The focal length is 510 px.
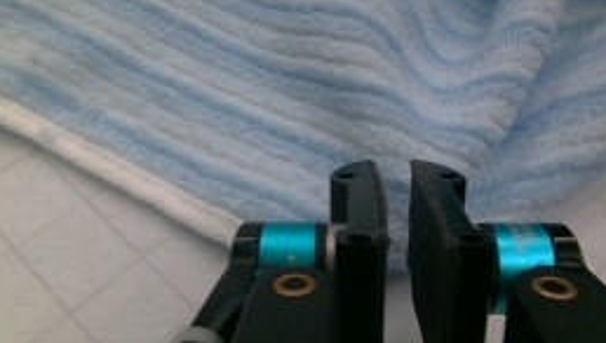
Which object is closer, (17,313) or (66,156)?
(17,313)

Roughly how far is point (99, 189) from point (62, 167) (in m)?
0.013

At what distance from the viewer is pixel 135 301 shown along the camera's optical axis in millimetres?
122

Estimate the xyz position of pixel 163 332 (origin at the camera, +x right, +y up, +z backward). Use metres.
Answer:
(-0.031, -0.036, -0.117)

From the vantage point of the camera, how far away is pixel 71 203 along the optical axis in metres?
0.137

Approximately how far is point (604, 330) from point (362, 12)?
0.120m

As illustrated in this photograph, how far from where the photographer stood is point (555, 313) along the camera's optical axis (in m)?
0.063

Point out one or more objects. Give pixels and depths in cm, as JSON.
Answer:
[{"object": "white hem", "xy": [69, 139], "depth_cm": 15.0}]

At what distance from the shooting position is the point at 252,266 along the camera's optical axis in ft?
0.271

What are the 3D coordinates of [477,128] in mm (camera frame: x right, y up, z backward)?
(48, 12, -137)

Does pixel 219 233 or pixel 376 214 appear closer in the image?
pixel 376 214

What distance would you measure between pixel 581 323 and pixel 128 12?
15.9 centimetres

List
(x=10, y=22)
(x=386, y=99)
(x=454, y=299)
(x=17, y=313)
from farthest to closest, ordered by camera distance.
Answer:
(x=10, y=22), (x=386, y=99), (x=17, y=313), (x=454, y=299)

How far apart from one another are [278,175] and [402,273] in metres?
0.044

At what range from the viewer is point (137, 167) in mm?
145

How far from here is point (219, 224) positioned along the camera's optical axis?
0.438 ft

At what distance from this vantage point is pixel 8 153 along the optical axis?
0.147m

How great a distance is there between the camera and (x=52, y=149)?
0.148 meters
